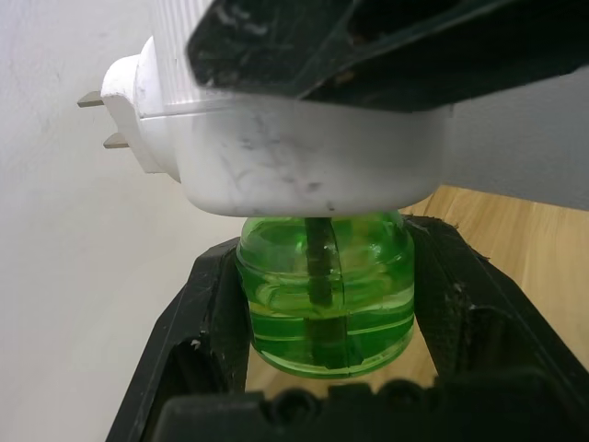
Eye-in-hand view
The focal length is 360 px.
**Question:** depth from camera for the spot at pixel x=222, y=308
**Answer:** 7.1 centimetres

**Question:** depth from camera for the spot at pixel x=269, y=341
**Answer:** 8.2 centimetres

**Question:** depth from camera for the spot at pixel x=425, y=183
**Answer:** 6.4 centimetres

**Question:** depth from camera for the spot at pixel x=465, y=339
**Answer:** 6.5 centimetres

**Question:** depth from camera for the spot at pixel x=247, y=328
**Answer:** 8.6 centimetres

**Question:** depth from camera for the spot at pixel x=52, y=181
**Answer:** 23.9 centimetres

